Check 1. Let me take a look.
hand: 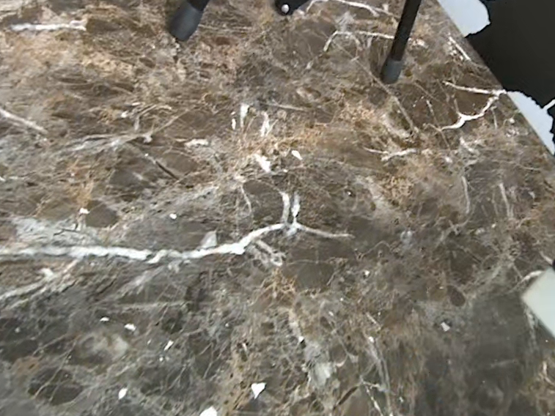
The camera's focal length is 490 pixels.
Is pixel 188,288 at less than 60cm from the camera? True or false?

True.

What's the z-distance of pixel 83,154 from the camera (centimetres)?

29.3cm.

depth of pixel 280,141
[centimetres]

36.7cm.

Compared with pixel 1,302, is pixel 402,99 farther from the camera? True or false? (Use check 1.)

True.

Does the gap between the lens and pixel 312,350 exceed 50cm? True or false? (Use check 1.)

False.

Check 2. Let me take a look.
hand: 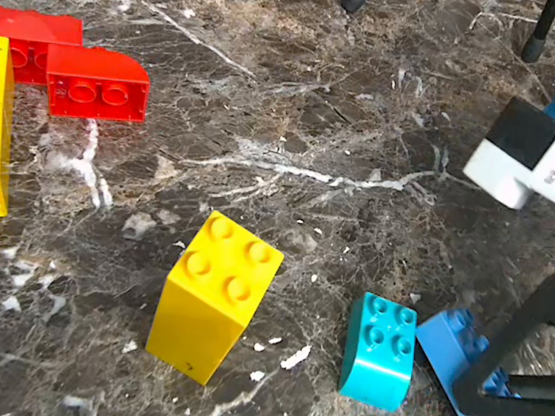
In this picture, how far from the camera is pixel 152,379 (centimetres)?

23.1cm.

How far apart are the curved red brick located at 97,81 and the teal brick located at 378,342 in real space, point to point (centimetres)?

19.3cm.

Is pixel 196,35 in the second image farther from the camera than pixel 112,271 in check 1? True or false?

True.

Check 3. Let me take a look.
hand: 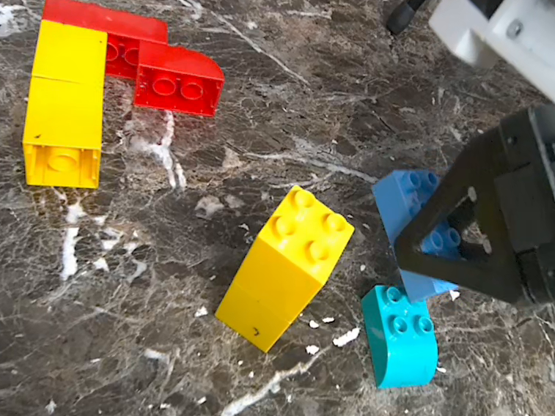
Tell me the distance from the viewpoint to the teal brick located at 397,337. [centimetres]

25.3cm.

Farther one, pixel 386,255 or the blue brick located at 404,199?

Pixel 386,255.

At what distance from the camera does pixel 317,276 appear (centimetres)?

19.2cm.

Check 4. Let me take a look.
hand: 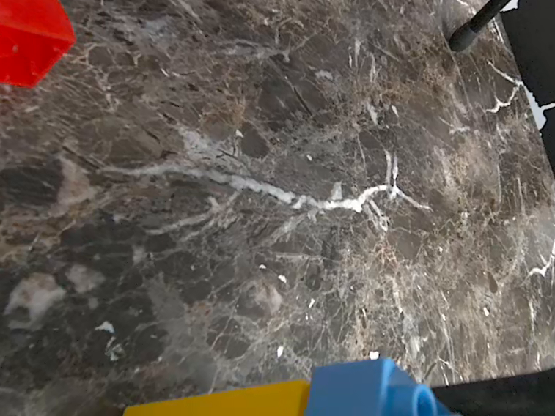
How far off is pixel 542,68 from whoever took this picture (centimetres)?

65.5cm.

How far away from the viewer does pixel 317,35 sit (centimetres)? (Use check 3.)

40.1cm.

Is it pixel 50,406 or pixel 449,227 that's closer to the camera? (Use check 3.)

Pixel 50,406.

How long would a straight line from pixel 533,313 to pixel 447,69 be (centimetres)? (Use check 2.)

27.1cm.

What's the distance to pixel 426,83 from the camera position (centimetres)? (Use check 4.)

38.7cm.

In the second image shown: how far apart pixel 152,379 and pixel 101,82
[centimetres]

14.6cm.

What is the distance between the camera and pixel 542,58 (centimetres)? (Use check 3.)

19.0cm.

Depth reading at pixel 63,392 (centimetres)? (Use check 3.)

21.7cm.

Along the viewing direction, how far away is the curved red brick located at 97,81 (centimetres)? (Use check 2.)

27.3cm.

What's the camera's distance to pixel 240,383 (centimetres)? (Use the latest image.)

19.4cm.

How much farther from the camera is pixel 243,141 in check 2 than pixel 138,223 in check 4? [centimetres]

13.1cm.

